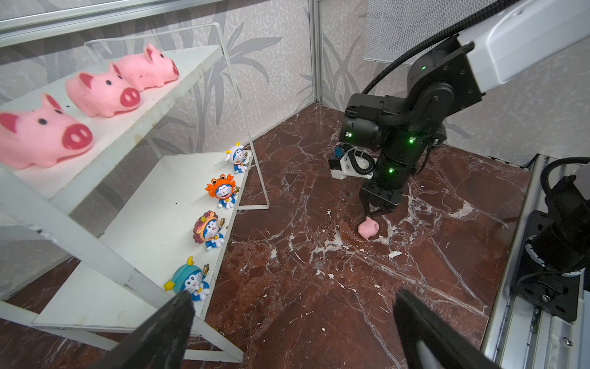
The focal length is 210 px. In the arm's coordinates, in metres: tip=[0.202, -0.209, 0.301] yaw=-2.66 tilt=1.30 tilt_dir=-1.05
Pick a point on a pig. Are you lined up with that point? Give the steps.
Pig: pixel (101, 94)
Where the gripper would land, going straight down: below the image
Gap right in the image ≈ -0.130 m
Gap up in the image ≈ 0.116 m
Image right, in the arm's axes = (cos(yaw), sin(yaw)) = (cos(-2.66), sin(-2.66)) = (-0.886, -0.463)
Image up, in the arm's axes = (-sin(yaw), cos(yaw)) = (0.463, -0.886)
Move = gap right × image right + gap up × image up = -0.130 × (-0.886, -0.463) + 0.116 × (0.463, -0.886) = (0.169, -0.043) m
Goal = tip + move = (0.202, -0.209) + (0.169, -0.043) = (0.371, -0.252) m
Distance to move = √(0.169² + (-0.043)²) = 0.174 m
Lined up (within 0.02 m)? 0.174 ≥ 0.02, so no
